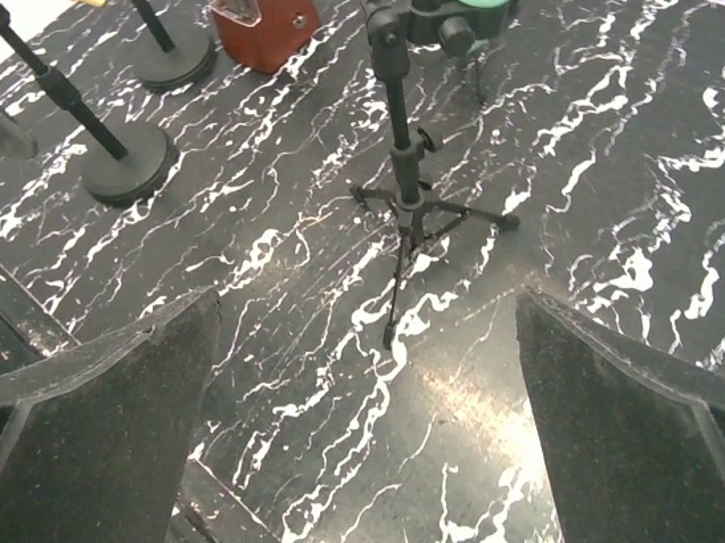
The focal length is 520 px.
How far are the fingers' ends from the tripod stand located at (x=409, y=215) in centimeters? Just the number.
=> 26.2
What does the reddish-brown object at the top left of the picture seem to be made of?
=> It seems to be made of wood.
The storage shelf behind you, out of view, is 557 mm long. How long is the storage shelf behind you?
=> 557 mm
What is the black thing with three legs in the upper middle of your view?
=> A small tripod stand
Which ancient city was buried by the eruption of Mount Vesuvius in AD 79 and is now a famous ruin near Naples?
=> Pompeii was buried by that eruption.
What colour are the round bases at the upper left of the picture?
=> Black
